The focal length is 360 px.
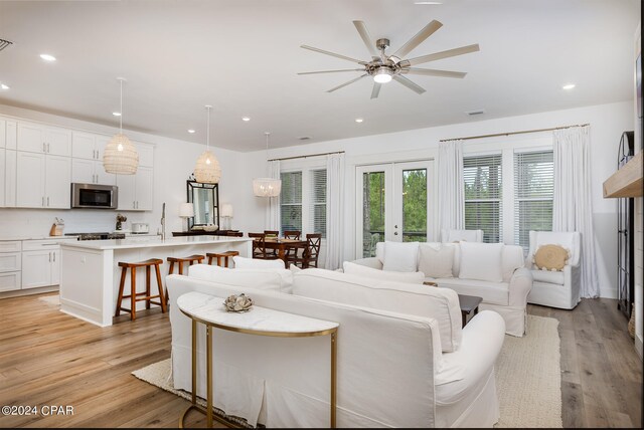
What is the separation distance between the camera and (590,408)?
7.04ft

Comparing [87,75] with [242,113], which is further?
[242,113]

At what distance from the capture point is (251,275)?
7.34 feet

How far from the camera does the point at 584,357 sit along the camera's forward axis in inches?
118

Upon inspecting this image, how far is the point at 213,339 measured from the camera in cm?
221

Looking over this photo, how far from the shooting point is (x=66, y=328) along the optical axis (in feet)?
12.2

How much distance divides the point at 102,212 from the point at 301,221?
152 inches

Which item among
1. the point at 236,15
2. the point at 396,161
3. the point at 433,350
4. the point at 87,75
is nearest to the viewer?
the point at 433,350

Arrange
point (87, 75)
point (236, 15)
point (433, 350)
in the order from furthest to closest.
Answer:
point (87, 75), point (236, 15), point (433, 350)

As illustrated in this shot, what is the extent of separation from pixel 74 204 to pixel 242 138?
3.17 m

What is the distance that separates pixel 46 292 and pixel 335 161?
5455 millimetres

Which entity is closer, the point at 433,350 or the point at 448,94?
the point at 433,350

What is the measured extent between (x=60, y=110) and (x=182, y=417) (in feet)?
17.8

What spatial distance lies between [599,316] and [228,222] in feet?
23.4

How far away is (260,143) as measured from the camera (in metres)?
7.84

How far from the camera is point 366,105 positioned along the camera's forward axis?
5.20 m

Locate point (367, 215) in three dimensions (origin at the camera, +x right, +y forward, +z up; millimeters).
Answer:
(932, 7250, -10)

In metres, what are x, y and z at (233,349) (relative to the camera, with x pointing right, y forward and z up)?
(-0.52, 2.10, -0.79)

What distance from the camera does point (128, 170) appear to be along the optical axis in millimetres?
4398

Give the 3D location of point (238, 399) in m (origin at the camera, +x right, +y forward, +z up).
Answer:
(-0.48, 2.06, -1.07)

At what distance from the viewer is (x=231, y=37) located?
319 cm

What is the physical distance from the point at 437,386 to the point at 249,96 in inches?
169

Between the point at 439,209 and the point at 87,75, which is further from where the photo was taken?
the point at 439,209
